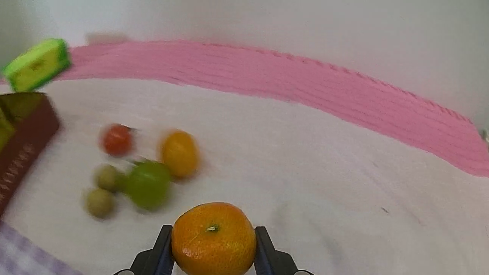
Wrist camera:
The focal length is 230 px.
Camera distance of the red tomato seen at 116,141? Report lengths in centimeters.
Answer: 20.0 centimeters
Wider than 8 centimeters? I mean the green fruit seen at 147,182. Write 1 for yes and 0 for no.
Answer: 0
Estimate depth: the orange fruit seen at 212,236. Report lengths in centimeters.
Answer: 9.7 centimeters
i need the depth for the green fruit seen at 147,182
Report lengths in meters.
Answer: 0.163 meters
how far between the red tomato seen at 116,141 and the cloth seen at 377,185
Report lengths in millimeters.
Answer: 256 millimeters
